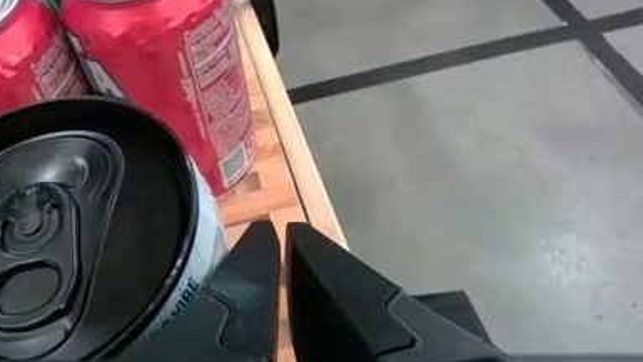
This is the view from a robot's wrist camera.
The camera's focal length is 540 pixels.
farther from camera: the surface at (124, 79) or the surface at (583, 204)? surface at (583, 204)
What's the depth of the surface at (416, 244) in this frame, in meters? 1.42
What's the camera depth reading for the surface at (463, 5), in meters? 1.97
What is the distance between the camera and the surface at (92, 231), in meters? 0.11
